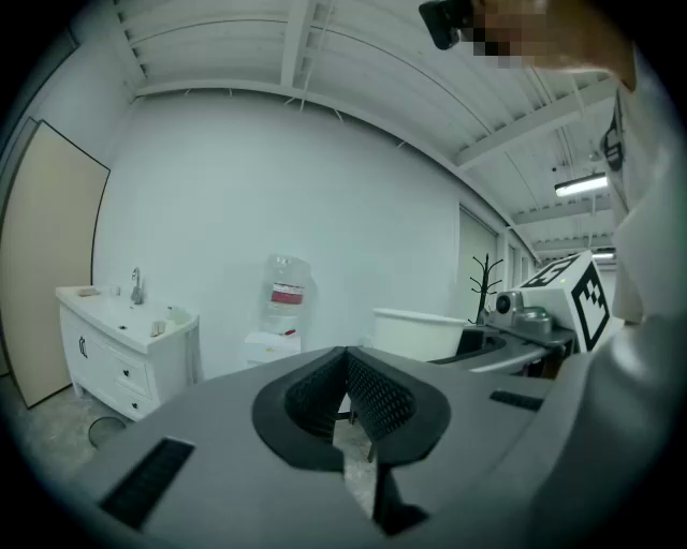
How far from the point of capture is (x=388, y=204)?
1.298 metres

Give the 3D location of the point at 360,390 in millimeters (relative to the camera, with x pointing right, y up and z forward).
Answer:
(10, -70, 84)

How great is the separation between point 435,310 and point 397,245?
2.513ft

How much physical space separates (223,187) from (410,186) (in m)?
1.577

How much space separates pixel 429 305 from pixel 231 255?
167.8cm

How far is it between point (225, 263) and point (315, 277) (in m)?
0.597

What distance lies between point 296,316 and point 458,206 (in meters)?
2.112

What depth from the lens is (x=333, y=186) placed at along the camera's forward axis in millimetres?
1145

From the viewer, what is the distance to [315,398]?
0.069m

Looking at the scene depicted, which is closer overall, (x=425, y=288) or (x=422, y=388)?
(x=422, y=388)

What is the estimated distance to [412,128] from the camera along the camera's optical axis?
1.200 metres

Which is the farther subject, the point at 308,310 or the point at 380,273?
the point at 380,273

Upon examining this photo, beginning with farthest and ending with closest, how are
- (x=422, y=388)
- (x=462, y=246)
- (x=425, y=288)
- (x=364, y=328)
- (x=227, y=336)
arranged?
(x=462, y=246) > (x=425, y=288) > (x=364, y=328) > (x=227, y=336) > (x=422, y=388)

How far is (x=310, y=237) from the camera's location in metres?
1.086

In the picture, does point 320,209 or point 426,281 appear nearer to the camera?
point 320,209

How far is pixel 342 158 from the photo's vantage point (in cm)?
117.7

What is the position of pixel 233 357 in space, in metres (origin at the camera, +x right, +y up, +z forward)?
(-0.746, -0.576, 0.897)

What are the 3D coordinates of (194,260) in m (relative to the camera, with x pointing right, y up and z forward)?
(-0.974, 0.082, 0.838)

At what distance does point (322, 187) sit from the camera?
111.8 cm

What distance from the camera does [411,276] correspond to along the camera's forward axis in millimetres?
1356

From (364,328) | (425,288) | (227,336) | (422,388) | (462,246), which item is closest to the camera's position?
(422,388)

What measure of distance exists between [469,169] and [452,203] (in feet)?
1.628

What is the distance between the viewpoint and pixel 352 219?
118.8cm
